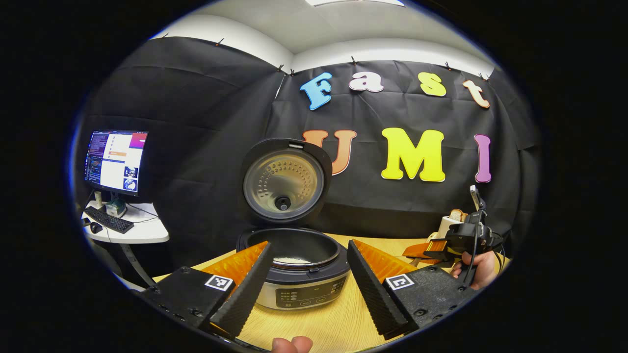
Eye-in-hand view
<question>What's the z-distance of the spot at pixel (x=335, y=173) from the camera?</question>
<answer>Approximately 31.3 in</answer>
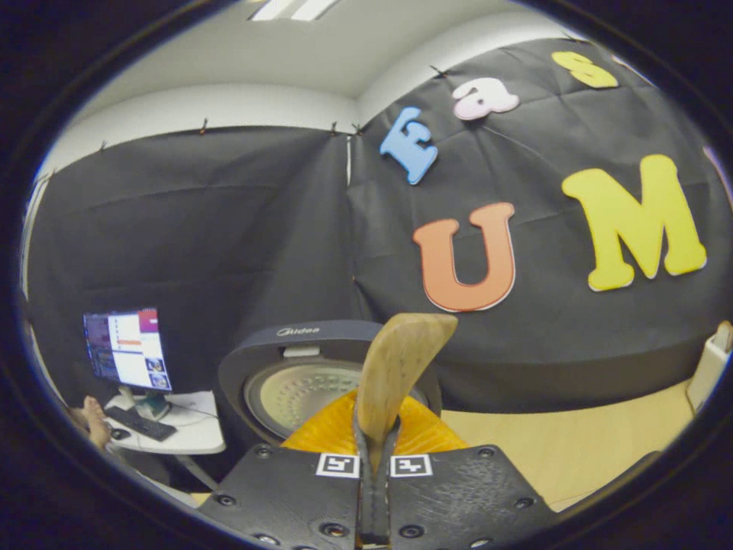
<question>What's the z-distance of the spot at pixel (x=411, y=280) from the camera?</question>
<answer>Approximately 32.3 in</answer>
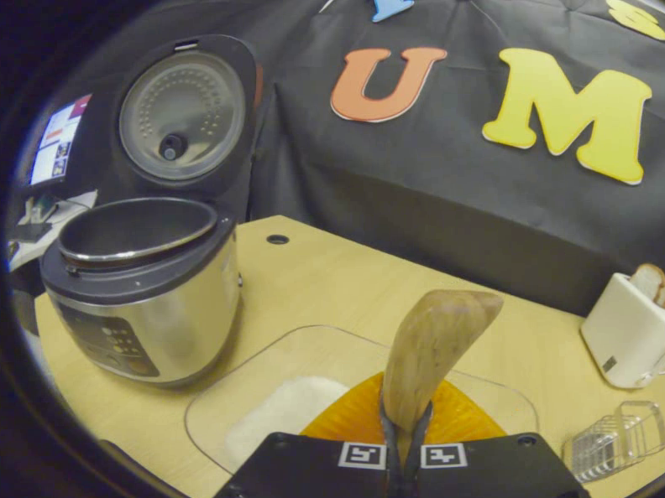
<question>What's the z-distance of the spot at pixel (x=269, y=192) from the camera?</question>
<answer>Approximately 40.0 in</answer>
